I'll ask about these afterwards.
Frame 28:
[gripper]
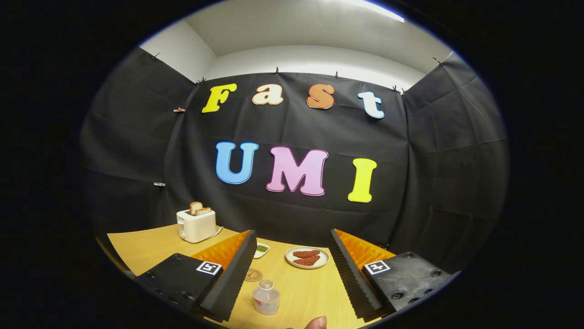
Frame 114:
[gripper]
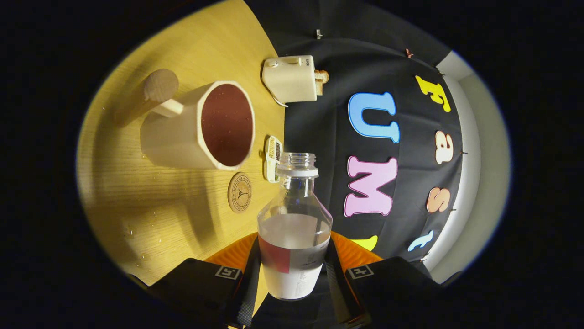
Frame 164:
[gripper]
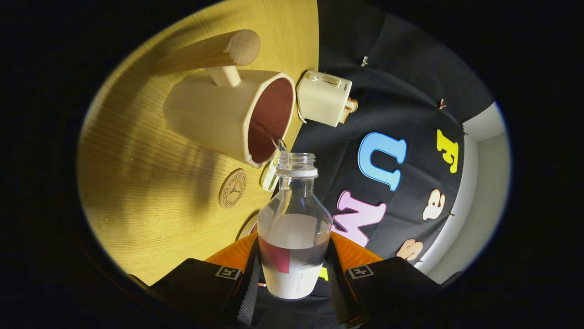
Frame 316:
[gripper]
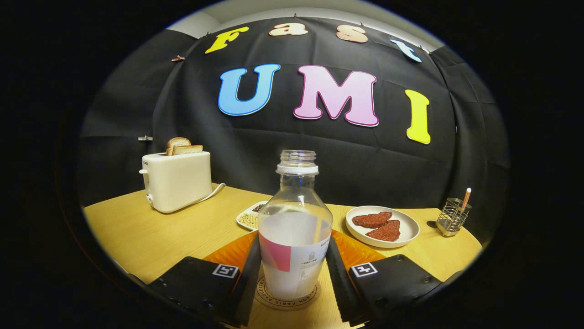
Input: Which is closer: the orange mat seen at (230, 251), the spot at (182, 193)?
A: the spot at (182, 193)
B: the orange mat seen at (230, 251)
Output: B
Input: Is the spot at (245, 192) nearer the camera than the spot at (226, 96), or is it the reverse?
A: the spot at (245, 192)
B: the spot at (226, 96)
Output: A
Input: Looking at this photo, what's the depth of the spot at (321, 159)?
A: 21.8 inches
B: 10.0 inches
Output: A
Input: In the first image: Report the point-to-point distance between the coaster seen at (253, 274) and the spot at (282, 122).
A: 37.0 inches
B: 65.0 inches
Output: A
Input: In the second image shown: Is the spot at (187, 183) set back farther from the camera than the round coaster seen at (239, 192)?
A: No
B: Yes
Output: A
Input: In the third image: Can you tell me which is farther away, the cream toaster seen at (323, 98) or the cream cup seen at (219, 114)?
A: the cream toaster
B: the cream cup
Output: A
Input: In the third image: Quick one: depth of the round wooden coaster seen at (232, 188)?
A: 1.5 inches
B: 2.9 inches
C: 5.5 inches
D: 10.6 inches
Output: D
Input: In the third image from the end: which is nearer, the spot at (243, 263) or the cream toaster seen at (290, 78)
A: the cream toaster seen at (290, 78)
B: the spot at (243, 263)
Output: B
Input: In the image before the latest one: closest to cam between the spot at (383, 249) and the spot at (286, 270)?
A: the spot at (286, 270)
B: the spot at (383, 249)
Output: A
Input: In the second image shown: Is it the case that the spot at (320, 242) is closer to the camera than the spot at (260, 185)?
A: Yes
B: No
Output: A
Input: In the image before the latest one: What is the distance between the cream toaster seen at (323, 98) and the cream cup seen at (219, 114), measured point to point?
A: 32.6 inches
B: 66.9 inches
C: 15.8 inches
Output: C
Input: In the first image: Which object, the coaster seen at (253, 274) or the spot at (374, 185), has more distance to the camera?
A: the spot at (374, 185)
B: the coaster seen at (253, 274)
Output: A
